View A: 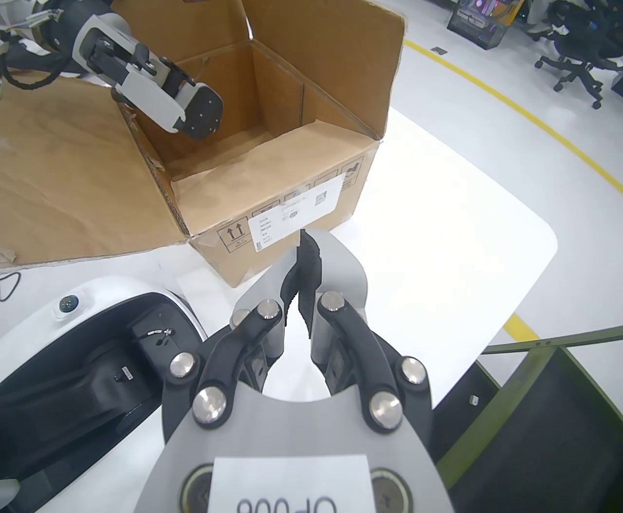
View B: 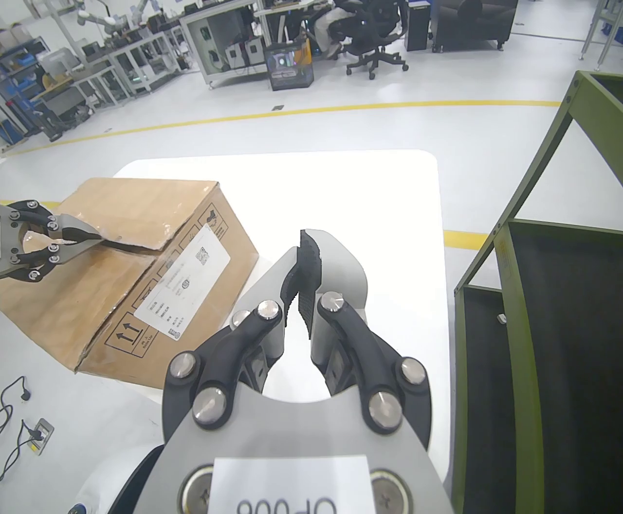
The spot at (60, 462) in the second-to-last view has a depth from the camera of 19.9in.
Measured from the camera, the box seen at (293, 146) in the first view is 10.5in away.
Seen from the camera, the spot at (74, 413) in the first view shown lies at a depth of 20.4in.
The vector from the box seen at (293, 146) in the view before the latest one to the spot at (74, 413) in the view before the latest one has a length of 30.4in.
